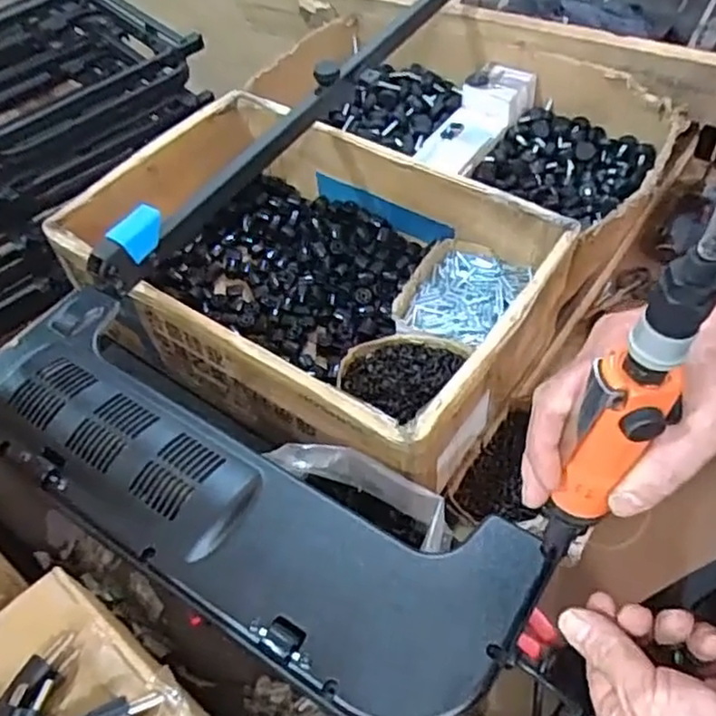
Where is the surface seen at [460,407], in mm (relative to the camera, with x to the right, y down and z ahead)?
(96, 46, 648)

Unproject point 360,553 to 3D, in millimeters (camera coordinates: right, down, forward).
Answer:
(2, 138, 492)

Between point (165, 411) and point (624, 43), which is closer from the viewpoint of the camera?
point (165, 411)

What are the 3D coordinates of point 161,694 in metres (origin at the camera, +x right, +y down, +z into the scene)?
(-0.117, 0.201, 0.414)

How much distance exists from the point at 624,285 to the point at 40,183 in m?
1.30

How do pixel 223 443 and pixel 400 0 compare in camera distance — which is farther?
pixel 400 0

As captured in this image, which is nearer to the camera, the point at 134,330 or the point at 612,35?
the point at 134,330

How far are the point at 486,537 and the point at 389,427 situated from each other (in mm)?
154

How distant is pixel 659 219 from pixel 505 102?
29.7cm

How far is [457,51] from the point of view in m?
1.13

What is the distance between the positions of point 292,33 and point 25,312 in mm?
944

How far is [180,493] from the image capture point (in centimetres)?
51.7

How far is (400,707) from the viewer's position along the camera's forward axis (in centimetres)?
43.1

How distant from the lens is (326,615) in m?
0.47

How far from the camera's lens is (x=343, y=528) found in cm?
50.4

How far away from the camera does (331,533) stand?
1.647 feet

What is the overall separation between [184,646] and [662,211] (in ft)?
3.07

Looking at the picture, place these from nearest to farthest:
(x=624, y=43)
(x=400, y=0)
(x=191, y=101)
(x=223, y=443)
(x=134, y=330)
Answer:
(x=223, y=443), (x=134, y=330), (x=624, y=43), (x=400, y=0), (x=191, y=101)

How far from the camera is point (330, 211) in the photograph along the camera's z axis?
985mm

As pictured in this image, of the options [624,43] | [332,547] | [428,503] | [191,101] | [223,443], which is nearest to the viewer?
[332,547]

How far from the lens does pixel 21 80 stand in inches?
82.59

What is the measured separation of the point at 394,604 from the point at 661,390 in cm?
24.6

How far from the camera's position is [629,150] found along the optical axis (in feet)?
3.37
